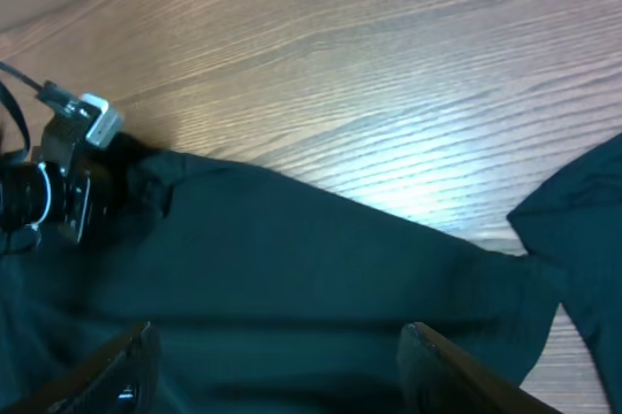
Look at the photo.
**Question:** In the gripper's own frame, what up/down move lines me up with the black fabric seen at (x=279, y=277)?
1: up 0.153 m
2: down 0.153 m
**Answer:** 2: down 0.153 m

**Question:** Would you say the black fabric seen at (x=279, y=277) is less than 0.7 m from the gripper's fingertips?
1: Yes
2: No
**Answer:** 1: Yes

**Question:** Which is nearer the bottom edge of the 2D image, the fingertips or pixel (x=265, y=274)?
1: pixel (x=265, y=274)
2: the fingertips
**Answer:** 2: the fingertips

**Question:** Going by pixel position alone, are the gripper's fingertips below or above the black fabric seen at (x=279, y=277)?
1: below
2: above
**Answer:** 1: below

